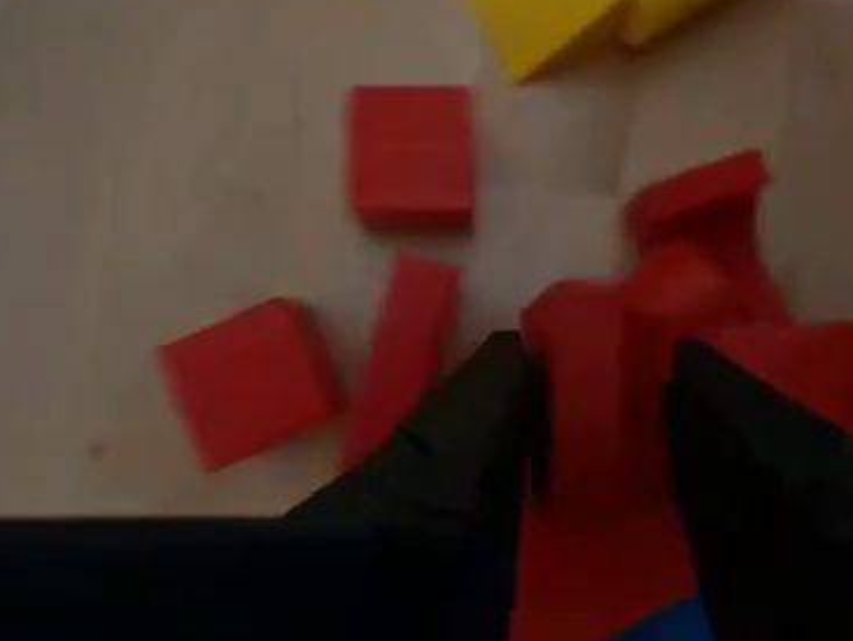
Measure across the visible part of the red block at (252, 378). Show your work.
Real size ≈ 2.9 cm
Edges: (226, 320), (280, 442)
Apparent size = √((280 - 226)² + (442 - 320)²) = 133 px
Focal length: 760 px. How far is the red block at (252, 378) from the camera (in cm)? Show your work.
Depth = focal length × real size / apparent size = 760 × 2.9 / 133 = 16.6 cm
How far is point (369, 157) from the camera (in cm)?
18.4
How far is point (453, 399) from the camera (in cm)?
8.4
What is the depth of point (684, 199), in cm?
17.9
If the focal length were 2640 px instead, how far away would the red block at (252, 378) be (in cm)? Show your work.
Depth = focal length × real size / apparent size = 2640 × 2.9 / 133 = 57.6 cm
